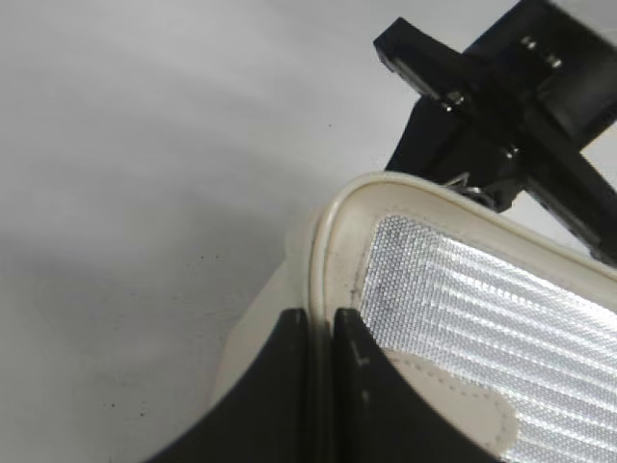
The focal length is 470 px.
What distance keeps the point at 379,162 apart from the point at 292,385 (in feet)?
0.921

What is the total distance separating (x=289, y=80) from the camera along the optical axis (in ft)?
1.190

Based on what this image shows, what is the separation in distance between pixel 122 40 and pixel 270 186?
150mm

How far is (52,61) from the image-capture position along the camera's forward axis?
318 millimetres

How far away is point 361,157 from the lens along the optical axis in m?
0.348

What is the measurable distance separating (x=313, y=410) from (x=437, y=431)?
3.7 cm

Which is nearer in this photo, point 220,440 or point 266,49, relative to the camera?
point 220,440

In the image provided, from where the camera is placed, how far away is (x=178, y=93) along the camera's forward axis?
332 millimetres

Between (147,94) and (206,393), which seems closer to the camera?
(206,393)

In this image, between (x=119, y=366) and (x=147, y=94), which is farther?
(x=147, y=94)

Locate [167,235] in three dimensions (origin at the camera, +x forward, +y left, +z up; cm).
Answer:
(28.5, 8.5, -1.2)

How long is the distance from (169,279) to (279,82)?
172mm

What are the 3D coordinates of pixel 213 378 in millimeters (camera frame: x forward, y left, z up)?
(257, 51, -88)

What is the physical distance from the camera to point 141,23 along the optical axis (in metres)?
0.350

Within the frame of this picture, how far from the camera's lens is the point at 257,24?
37.9cm

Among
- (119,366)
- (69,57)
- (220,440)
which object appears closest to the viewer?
(220,440)

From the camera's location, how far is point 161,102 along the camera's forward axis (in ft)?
1.067

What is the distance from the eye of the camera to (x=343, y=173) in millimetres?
338

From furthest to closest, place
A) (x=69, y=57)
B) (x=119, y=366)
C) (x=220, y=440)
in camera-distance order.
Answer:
(x=69, y=57)
(x=119, y=366)
(x=220, y=440)

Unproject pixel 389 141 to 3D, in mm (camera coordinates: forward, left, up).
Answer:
(362, -62, 57)

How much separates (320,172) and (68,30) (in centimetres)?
20.0

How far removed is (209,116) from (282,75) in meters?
0.070

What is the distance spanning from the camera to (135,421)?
0.787 ft
